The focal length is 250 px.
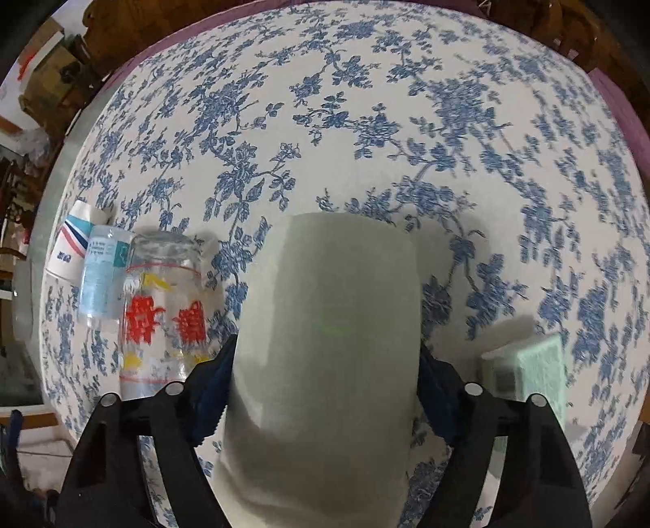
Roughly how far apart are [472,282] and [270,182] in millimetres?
150

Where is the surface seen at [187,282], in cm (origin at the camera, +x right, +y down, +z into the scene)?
(-8.1, 0.5, 13.3)

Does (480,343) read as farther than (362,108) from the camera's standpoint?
No

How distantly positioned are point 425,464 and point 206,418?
5.45 inches

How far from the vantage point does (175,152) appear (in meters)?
0.20

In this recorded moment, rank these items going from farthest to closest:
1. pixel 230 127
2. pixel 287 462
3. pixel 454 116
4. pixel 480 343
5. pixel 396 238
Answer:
1. pixel 230 127
2. pixel 454 116
3. pixel 480 343
4. pixel 396 238
5. pixel 287 462

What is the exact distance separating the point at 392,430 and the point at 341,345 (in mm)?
40

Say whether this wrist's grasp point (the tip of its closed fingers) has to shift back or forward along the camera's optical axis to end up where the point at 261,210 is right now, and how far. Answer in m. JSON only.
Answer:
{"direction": "forward", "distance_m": 0.036}

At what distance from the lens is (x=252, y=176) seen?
0.563 ft

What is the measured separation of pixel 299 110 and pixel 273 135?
33 millimetres

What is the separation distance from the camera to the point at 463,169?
5.65 inches

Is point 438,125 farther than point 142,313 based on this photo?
Yes

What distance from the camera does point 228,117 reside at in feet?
0.62

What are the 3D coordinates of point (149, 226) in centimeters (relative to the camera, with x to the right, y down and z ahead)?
(-16.0, -4.4, 18.8)

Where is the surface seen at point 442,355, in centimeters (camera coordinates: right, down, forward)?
(7.0, 4.8, 12.9)

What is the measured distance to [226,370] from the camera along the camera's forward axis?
0.09 m

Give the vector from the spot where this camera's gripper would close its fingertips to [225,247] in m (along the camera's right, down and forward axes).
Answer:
(-0.070, -0.055, 0.037)

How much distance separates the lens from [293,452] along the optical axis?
70 mm

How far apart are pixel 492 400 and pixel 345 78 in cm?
24.9

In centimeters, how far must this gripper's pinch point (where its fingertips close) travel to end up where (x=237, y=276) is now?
7.5

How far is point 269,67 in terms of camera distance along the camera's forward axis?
0.644 ft

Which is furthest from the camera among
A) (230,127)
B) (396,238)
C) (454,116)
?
(230,127)

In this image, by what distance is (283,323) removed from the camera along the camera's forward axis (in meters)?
0.09

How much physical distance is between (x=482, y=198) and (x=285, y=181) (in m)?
0.14

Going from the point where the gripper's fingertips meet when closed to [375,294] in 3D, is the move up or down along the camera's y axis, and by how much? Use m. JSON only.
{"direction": "up", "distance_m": 0.029}

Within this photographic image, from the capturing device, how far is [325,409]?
75 mm

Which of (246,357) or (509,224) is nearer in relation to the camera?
(246,357)
